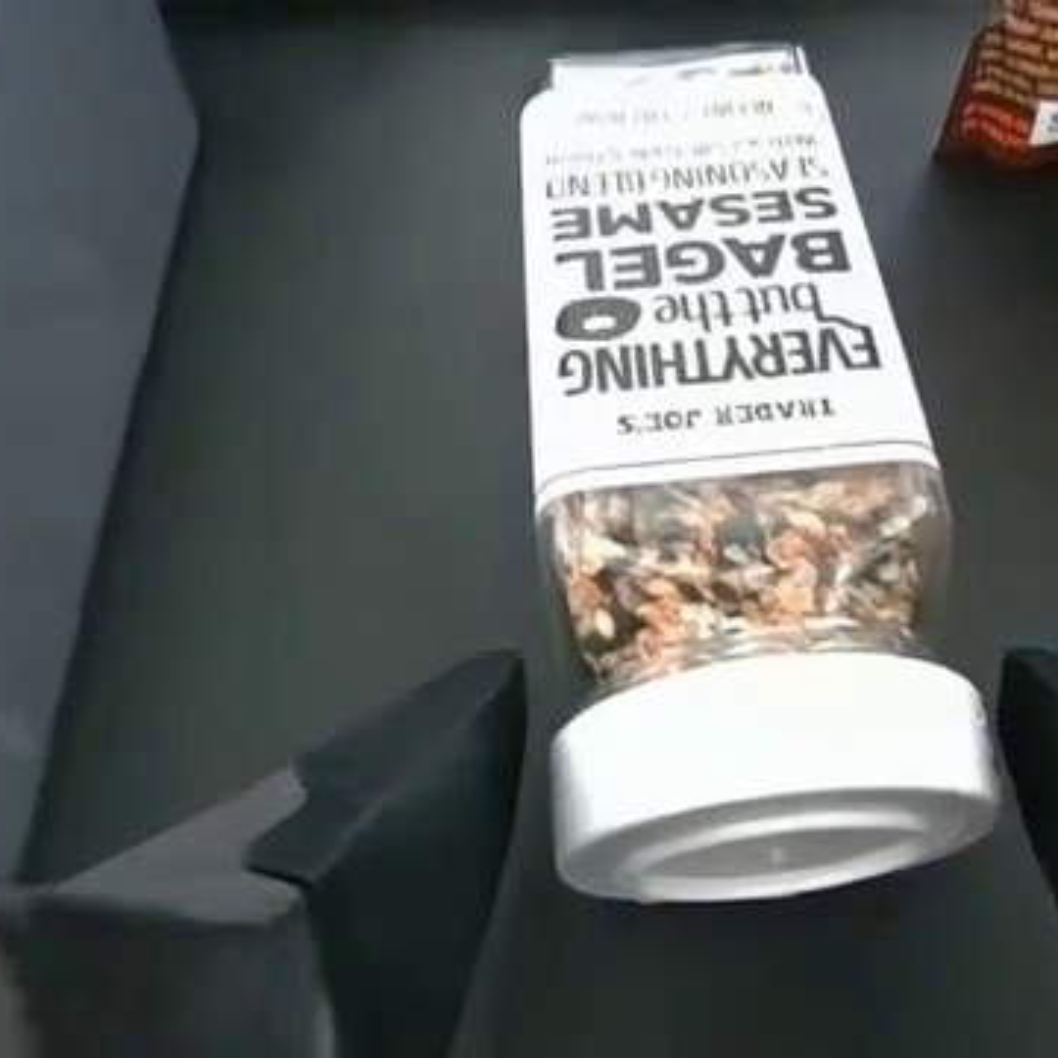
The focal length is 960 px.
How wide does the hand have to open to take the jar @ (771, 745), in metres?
0.039 metres

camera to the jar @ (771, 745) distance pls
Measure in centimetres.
7.9 centimetres

